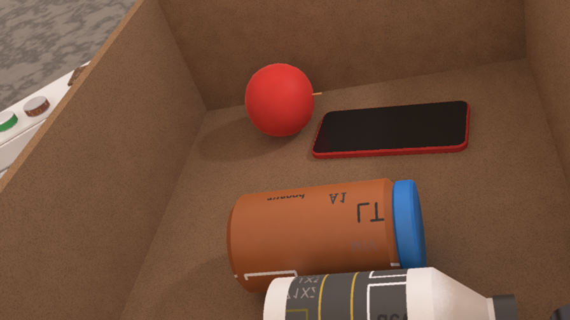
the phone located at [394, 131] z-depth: 580 millimetres
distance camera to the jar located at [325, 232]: 413 millimetres
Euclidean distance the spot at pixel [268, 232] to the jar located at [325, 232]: 43 millimetres
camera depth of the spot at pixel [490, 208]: 478 millimetres
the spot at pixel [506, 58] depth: 628 millimetres
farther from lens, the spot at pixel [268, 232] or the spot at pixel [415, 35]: the spot at pixel [415, 35]
